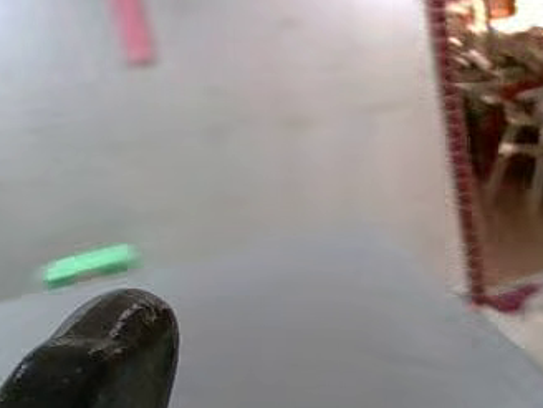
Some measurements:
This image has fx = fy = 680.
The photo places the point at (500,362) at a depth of 17.4 inches.
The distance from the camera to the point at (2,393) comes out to 2.8 inches.
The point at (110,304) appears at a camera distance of 3.8 inches.
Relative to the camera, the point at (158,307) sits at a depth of 4.1 inches.
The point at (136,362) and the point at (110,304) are 0.6 inches apart.
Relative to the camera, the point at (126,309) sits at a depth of 3.8 inches.
